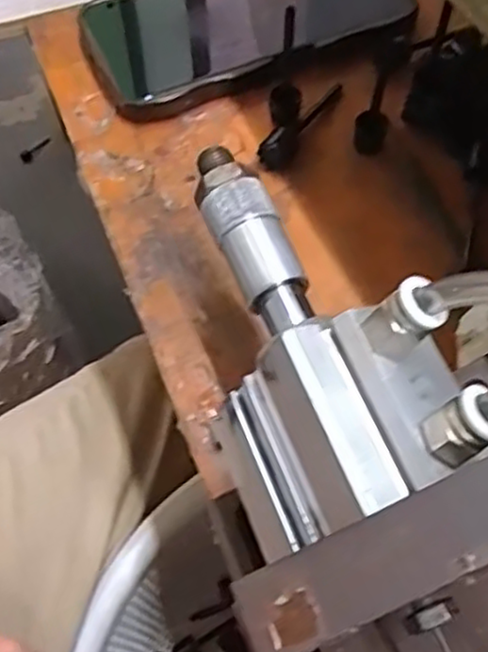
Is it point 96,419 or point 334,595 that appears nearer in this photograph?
point 334,595

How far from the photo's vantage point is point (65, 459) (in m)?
0.426

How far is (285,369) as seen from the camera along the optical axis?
18.6 cm

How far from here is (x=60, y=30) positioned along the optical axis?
0.370 m

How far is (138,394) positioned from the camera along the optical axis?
0.459 m

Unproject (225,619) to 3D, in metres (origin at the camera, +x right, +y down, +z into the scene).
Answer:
(-0.012, 0.207, 0.512)

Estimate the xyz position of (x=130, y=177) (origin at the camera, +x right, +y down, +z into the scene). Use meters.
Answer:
(-0.052, -0.069, 0.326)

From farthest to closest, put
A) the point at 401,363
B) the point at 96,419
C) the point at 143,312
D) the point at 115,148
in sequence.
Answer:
the point at 96,419 → the point at 115,148 → the point at 143,312 → the point at 401,363

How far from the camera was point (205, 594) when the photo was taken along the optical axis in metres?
0.514

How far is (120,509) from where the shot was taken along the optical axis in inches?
16.75

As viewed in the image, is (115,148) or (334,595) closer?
(334,595)

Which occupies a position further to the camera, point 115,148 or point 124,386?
point 124,386

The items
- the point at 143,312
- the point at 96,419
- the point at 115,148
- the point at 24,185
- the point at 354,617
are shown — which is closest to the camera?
the point at 354,617

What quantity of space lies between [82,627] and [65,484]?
0.253 ft

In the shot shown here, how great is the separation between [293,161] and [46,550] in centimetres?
25.3

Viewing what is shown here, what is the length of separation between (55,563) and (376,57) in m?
0.323

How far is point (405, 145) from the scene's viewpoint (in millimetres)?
329

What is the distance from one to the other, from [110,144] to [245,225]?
0.134m

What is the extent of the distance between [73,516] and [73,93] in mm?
233

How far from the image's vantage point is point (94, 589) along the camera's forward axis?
406mm

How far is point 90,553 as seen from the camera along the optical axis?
1.349 ft

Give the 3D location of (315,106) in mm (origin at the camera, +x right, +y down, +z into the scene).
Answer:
(35, -106, 335)

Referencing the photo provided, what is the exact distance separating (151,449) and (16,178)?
2.855 feet
